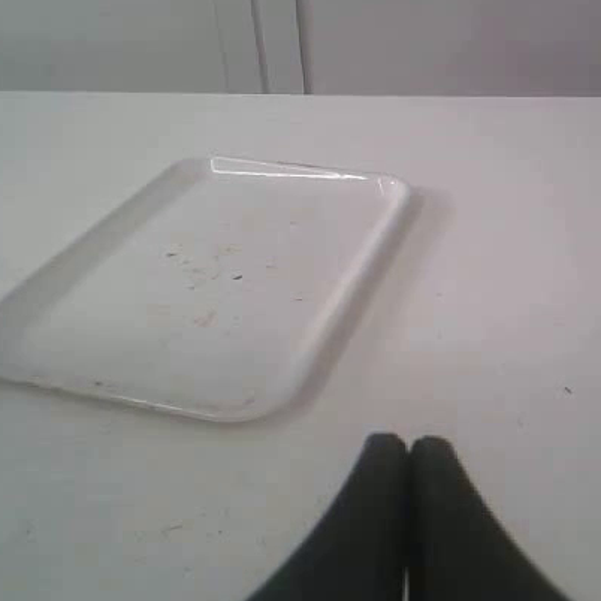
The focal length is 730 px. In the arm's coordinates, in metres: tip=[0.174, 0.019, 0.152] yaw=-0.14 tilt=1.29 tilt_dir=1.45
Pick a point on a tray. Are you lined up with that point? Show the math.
Tray: at (184, 290)
Spot straight below the gripper: below the picture
Gap right in the picture ~ -0.141 m
Gap up in the picture ~ 0.282 m
Picture right, in the arm's axes = (cos(yaw), sin(yaw)) = (cos(-0.14), sin(-0.14)) = (0.990, -0.140)
Picture up, in the arm's axes = (-sin(yaw), cos(yaw)) = (0.140, 0.990)
Move = gap right * picture right + gap up * picture up = -0.141 * (0.990, -0.140) + 0.282 * (0.140, 0.990) = (-0.100, 0.299) m
Target = tip + move = (0.174, 0.019) + (-0.100, 0.299) = (0.074, 0.318) m
Distance to move = sqrt((-0.100)**2 + 0.299**2) = 0.315 m
Lined up (within 0.02 m)? 0.315 >= 0.02, so no
